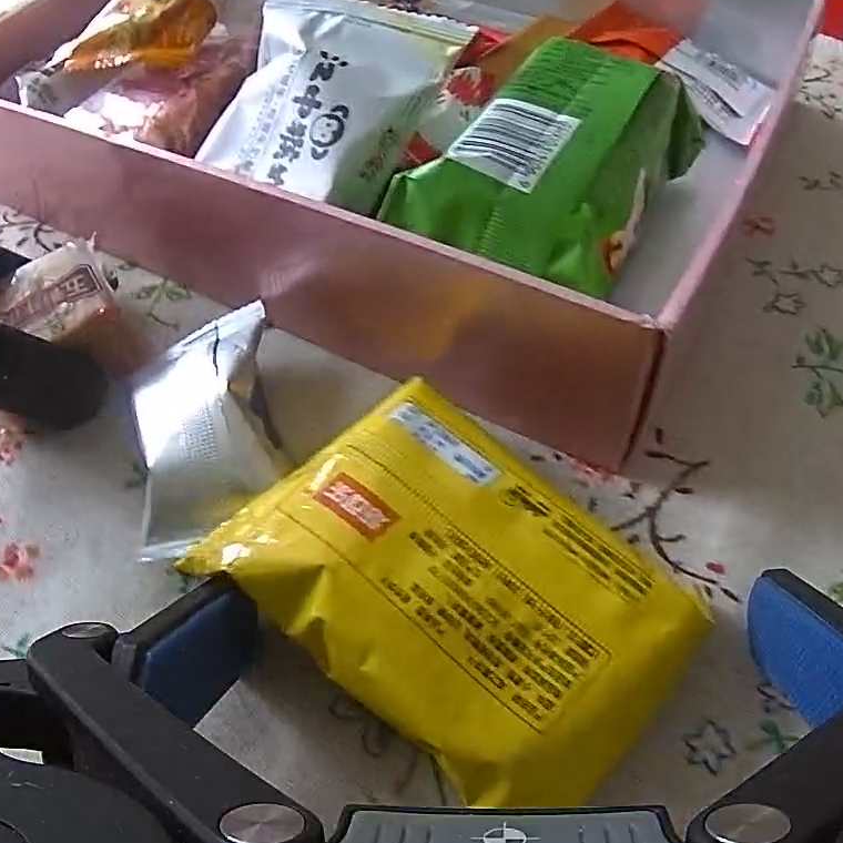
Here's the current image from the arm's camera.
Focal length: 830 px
Operator: How far away does the green packet at column 546, row 185 sit from the point where this was shot?
[A] 372mm [B] 77mm [C] 170mm [D] 35mm
Robot: [C]
Operator: What is the maximum extent of the yellow snack packet at column 453, row 590?
[A] 102mm [B] 67mm [C] 44mm [D] 154mm
Robot: [B]
Operator: Find the real distance, not the image one, between the green packet at column 546, row 185 and the box at column 546, row 361.
[A] 134mm [B] 38mm [C] 71mm
Robot: [B]
Operator: What depth would a depth sensor at the camera report for the box at column 546, row 361?
[A] 88mm [B] 160mm [C] 294mm
Robot: [B]
